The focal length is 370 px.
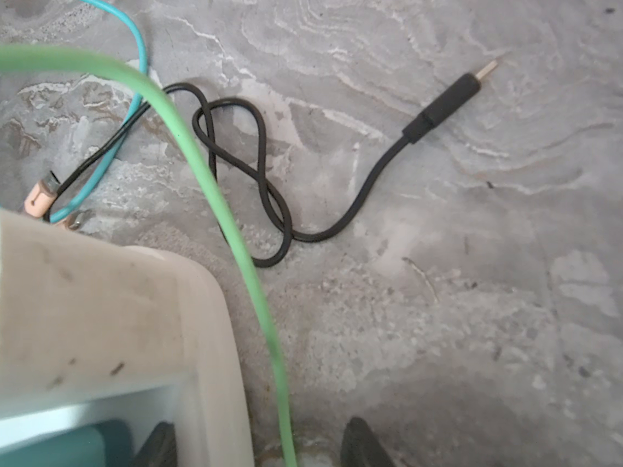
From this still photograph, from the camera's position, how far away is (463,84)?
0.120 meters

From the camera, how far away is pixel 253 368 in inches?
4.89

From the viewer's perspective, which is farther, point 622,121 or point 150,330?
point 622,121

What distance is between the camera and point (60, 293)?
58 millimetres

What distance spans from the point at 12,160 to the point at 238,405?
0.578 ft

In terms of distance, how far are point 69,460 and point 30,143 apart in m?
0.166

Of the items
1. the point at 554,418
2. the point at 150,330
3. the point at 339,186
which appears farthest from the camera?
the point at 339,186

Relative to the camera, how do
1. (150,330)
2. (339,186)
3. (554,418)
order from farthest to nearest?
1. (339,186)
2. (554,418)
3. (150,330)

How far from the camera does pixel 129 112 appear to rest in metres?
0.157

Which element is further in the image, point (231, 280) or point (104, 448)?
point (231, 280)

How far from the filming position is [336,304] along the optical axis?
122 mm

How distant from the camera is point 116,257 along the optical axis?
0.241 feet

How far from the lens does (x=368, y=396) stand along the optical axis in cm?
11.5

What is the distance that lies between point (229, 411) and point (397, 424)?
4.9 centimetres

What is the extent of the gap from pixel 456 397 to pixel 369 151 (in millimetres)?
74

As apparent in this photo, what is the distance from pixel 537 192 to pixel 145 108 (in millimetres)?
150

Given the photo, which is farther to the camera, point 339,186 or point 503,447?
point 339,186

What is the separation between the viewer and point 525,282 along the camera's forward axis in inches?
4.41

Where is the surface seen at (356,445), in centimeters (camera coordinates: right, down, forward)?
(0.9, 4.5, 8.6)

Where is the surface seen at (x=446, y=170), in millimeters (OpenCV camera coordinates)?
(40, -18, 123)

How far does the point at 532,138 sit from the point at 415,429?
8.6 cm

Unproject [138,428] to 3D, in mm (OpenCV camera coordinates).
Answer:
(-46, 49, 92)

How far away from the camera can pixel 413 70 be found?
13.2 cm
